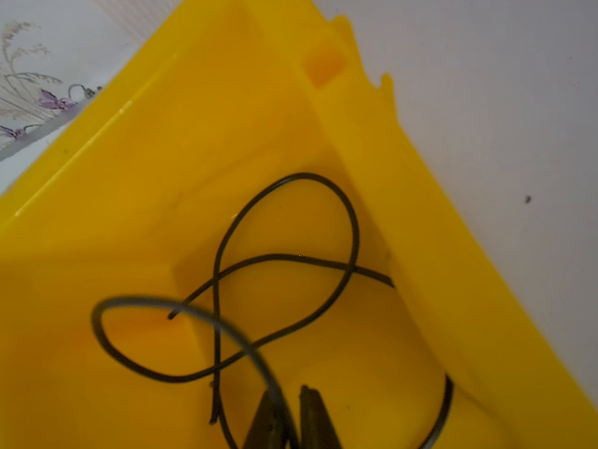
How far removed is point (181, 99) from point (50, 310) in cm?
7.5

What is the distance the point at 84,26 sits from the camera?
0.582 feet

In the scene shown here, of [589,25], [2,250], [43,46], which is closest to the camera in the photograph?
[2,250]

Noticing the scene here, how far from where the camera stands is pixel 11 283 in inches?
3.47

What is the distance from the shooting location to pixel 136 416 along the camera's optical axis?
4.03 inches

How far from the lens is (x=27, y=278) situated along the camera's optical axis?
3.60 inches

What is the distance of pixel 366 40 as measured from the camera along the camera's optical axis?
13.5 cm

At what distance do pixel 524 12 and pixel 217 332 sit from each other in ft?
0.54

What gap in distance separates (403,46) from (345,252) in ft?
0.27

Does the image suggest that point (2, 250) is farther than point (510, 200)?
No

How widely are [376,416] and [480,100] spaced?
113 mm

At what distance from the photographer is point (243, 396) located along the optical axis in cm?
13.0

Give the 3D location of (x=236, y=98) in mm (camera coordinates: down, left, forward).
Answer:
(-31, 16, 82)

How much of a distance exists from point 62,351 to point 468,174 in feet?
0.48

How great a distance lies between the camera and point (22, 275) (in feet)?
0.30

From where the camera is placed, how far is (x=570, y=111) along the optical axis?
10.8cm

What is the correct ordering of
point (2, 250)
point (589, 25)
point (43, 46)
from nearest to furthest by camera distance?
point (2, 250) → point (589, 25) → point (43, 46)

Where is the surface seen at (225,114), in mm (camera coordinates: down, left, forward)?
(-28, 20, 84)

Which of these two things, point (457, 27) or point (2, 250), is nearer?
point (2, 250)

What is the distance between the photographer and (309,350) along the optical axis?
0.12 metres

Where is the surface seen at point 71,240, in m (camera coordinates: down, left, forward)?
(0.005, 0.071, 0.095)

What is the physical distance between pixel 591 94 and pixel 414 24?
64 mm

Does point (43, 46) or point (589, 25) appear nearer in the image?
point (589, 25)
